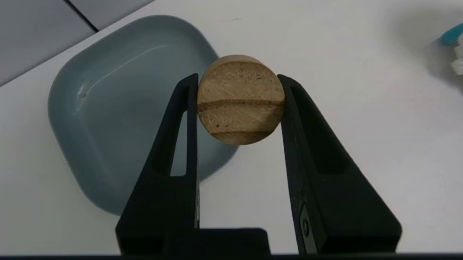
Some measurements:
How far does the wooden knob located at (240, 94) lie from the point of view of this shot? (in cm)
10.6 centimeters
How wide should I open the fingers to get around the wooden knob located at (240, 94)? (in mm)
30 millimeters
